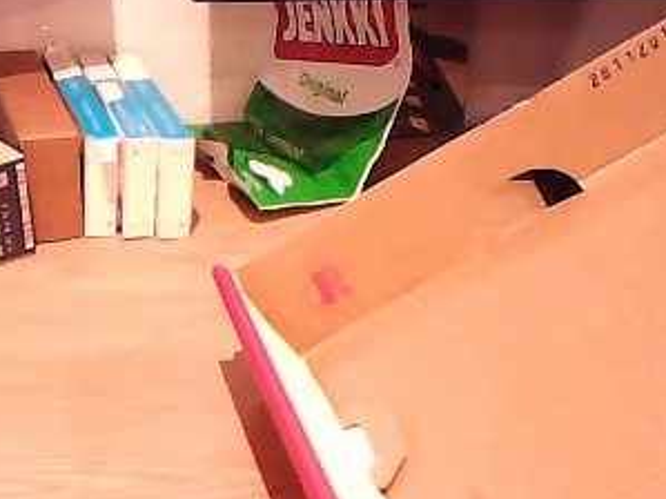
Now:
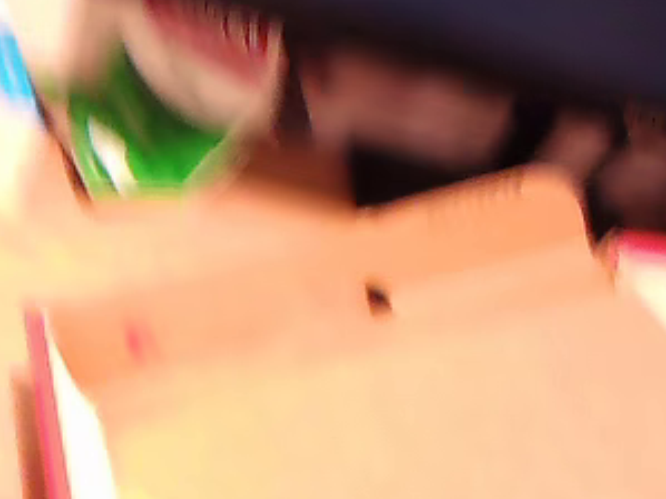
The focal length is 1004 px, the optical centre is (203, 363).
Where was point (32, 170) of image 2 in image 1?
[206, 209]
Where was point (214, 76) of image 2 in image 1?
[354, 82]
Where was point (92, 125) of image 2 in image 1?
[253, 163]
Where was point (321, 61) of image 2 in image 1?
[456, 51]
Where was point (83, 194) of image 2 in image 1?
[254, 216]
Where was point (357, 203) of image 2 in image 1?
hidden
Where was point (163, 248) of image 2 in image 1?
hidden
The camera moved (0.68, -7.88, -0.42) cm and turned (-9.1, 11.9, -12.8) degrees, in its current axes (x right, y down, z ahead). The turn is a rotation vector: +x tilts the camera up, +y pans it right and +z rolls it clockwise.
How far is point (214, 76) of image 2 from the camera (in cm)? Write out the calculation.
Match in image 1: (354, 82)
Lens distortion: small
With the camera's turn undone = (354, 82) rotated by (9.1, -11.9, 12.8) degrees = (227, -73)
Disparity in y = -73 − 76 = -149 px
Pixels from centre = -73 − 363 = -436 px
Depth = (focal length × move down − pixels from centre × move ahead) / disparity = (1004 × (-7.88) − (-436) × (-0.42)) / (-149) = (-7911.52 − 183.12) / (-149) = -8094.64 / (-149) = 54.3 cm
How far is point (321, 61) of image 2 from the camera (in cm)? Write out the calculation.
Match in image 1: (456, 51)
Lens distortion: small
With the camera's turn undone = (456, 51) rotated by (9.1, -11.9, 12.8) degrees = (334, -74)
Disparity in y = -74 − 61 = -135 px
Pixels from centre = -74 − 363 = -437 px
Depth = (focal length × move down − pixels from centre × move ahead) / disparity = (1004 × (-7.88) − (-437) × (-0.42)) / (-135) = (-7911.52 − 183.54) / (-135) = -8095.06 / (-135) = 60.0 cm
